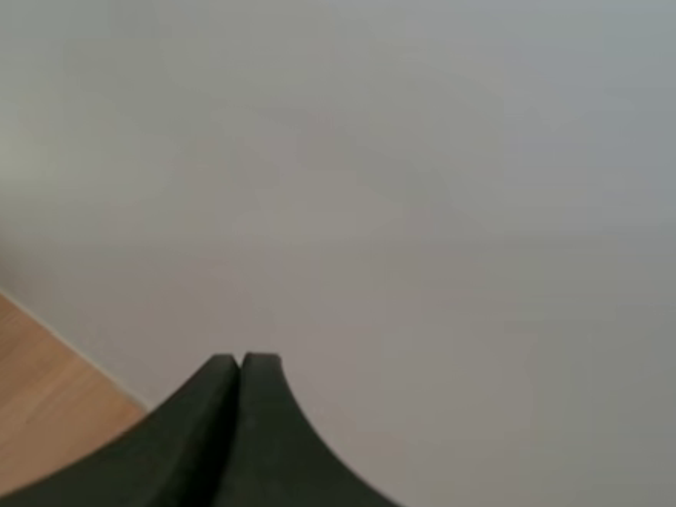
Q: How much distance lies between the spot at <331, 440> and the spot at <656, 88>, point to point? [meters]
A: ~0.313 metres.
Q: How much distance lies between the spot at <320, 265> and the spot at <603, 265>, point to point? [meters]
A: ~0.167 metres.
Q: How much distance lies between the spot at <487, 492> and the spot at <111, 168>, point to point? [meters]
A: ~0.347 metres.
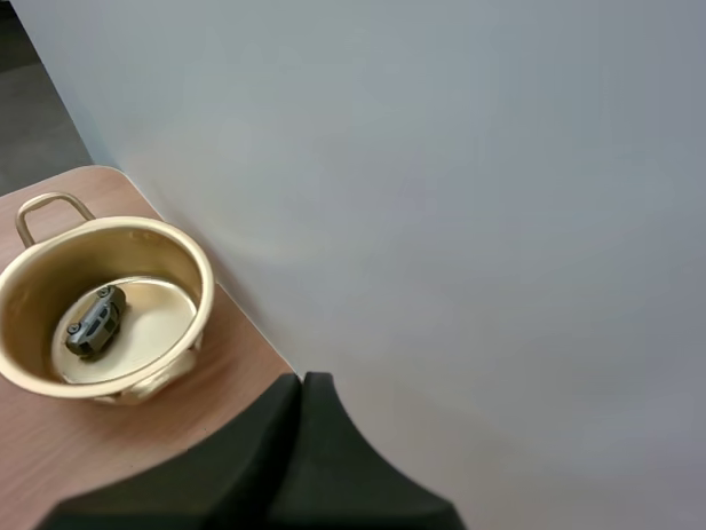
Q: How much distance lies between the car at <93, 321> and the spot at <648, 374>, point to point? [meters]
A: ~0.390 metres.
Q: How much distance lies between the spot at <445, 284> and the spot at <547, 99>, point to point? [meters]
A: ~0.078 metres.
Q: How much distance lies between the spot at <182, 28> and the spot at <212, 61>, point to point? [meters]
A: ~0.027 metres.
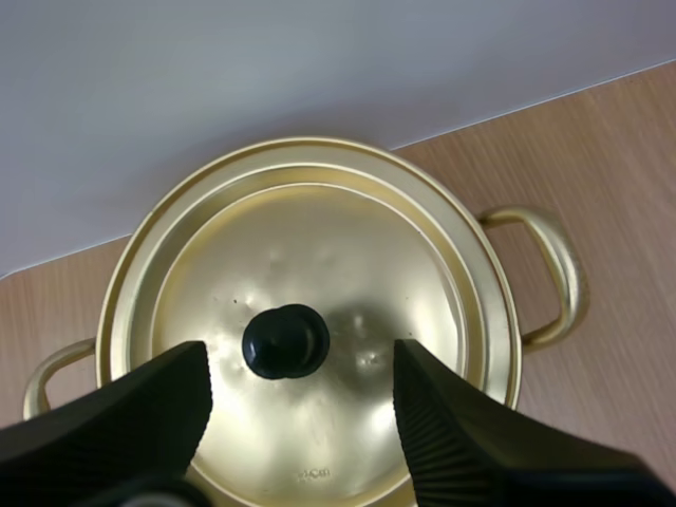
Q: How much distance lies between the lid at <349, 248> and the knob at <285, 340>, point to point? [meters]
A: ~0.045 metres.
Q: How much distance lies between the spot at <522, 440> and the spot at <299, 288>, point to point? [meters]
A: ~0.112 metres.
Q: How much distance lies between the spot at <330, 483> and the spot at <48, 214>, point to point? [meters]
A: ~0.187 metres.
